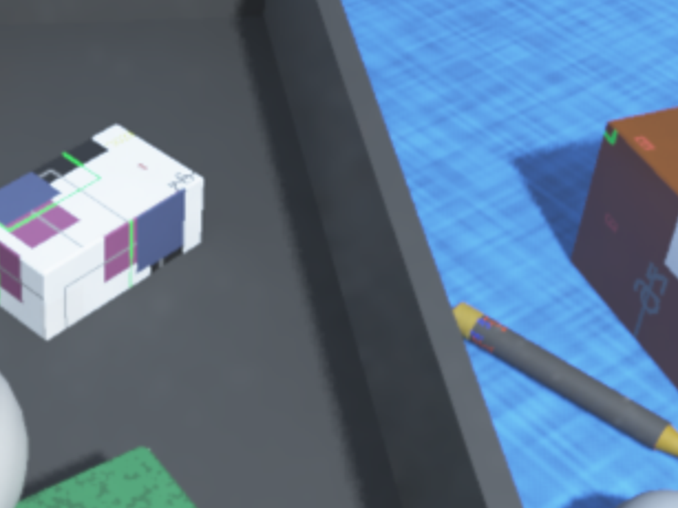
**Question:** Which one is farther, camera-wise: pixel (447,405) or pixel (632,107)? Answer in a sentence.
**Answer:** Between pixel (447,405) and pixel (632,107), the more distant from the lens is pixel (632,107).

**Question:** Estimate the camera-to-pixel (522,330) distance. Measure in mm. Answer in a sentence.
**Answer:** The range from the camera to pixel (522,330) is 564 mm.

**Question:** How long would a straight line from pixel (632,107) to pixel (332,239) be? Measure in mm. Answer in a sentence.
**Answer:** From pixel (632,107) to pixel (332,239) it is 179 mm.

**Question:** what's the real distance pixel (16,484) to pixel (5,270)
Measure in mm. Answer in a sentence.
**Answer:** The real-world distance between pixel (16,484) and pixel (5,270) is approximately 157 mm.

